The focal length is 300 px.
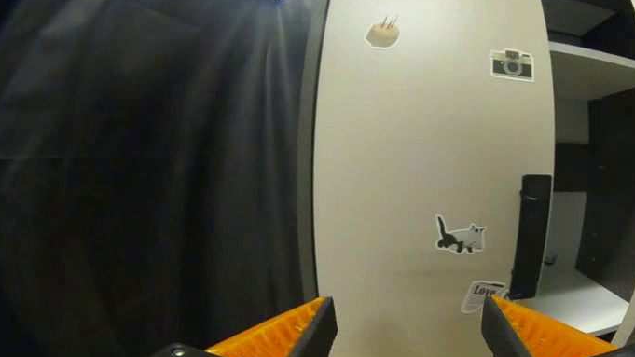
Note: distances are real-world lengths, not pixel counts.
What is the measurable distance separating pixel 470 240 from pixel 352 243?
4.91 inches

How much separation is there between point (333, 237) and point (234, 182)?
0.673 metres

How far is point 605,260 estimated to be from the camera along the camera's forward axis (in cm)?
34.6

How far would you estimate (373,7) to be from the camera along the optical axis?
0.280m

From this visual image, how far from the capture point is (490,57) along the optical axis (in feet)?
0.811

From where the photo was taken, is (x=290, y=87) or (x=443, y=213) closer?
(x=443, y=213)

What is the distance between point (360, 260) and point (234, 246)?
0.672 meters

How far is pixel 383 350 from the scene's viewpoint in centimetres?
31.6

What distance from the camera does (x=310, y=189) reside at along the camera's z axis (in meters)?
0.312

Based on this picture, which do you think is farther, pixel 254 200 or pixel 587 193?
pixel 254 200

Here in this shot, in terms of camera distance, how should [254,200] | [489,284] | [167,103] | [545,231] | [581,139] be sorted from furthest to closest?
[254,200], [167,103], [581,139], [489,284], [545,231]

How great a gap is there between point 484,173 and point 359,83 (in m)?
0.166

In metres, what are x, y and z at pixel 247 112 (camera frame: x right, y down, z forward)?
(-0.245, -0.243, 0.969)

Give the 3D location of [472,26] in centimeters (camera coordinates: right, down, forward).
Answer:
(15.3, -18.8, 24.9)

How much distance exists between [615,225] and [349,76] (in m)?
0.542

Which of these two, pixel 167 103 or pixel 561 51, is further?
pixel 167 103

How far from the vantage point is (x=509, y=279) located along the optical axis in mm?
259

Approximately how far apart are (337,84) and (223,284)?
2.615 ft

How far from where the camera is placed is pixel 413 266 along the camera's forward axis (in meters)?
0.291

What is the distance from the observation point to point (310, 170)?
12.16 inches

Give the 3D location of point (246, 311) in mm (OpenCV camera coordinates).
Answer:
(-266, 488, 889)

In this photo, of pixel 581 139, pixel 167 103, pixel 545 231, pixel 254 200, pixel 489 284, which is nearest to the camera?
pixel 545 231

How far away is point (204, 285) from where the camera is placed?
2.591ft
